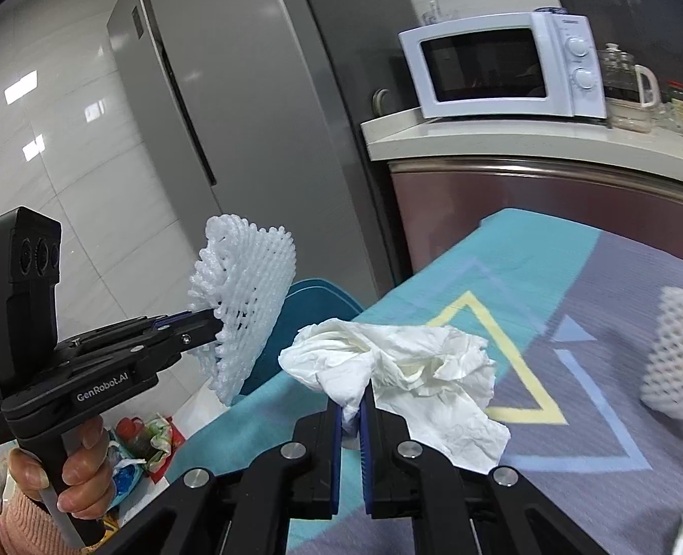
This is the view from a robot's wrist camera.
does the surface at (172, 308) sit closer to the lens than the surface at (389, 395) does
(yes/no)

no

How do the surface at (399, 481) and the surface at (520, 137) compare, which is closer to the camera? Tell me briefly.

Looks like the surface at (399, 481).

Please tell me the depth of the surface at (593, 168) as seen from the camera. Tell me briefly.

Its depth is about 35.9 centimeters.

